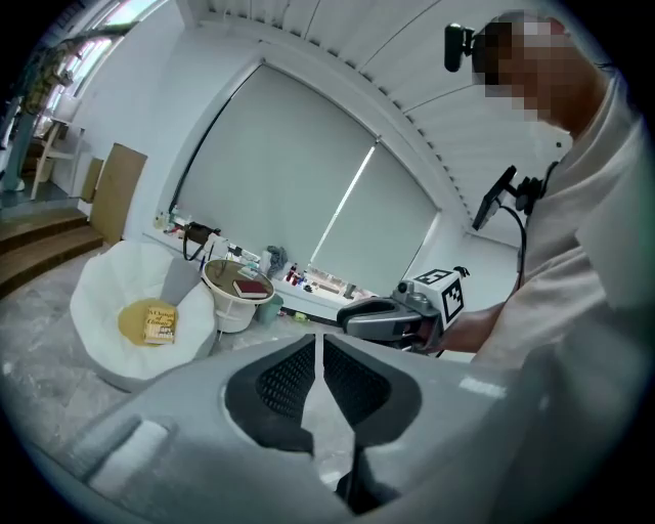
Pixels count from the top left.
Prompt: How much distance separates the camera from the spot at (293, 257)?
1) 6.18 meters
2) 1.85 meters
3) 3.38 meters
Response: 2

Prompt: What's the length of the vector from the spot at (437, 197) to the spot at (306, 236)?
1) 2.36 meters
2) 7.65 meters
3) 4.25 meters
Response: 1

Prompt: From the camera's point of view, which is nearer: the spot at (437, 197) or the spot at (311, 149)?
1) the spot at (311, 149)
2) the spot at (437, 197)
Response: 1

